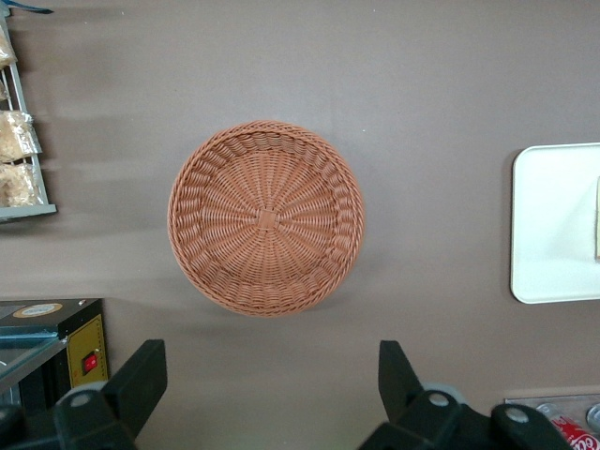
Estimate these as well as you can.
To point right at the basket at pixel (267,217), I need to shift 4.1 centimetres to the left and 0.1 centimetres up.
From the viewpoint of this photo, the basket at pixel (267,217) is 58.1 centimetres away.
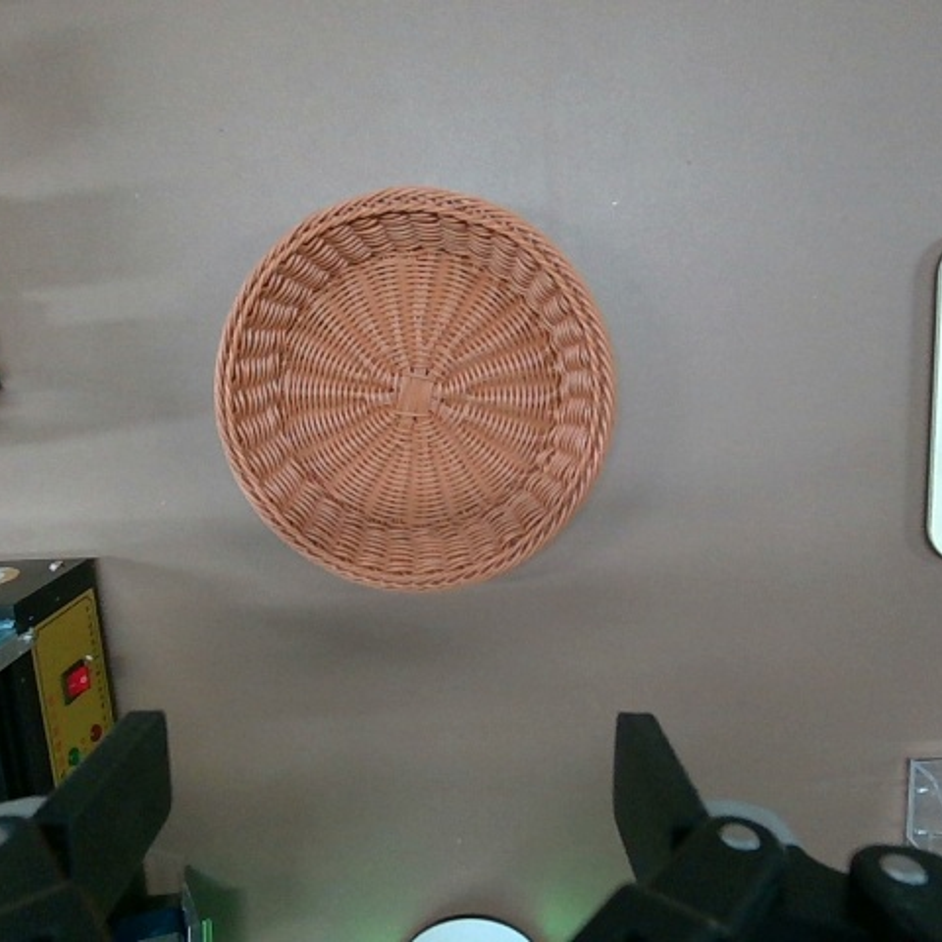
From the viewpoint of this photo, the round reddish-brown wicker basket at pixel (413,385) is 59.4 centimetres away.
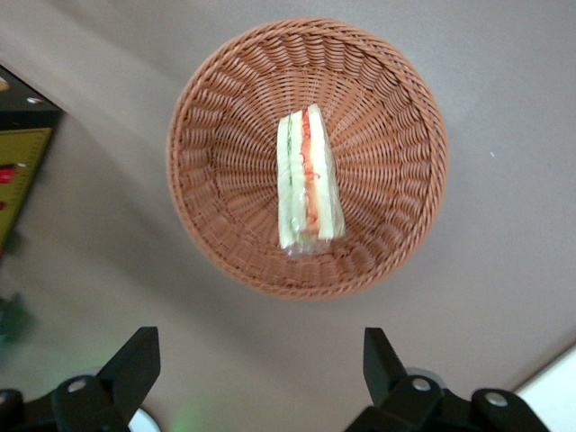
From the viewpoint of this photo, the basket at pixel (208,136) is 40.3 centimetres away.
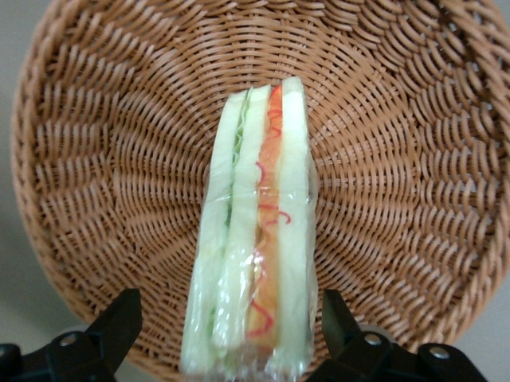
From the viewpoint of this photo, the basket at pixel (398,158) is 19.7 centimetres away.
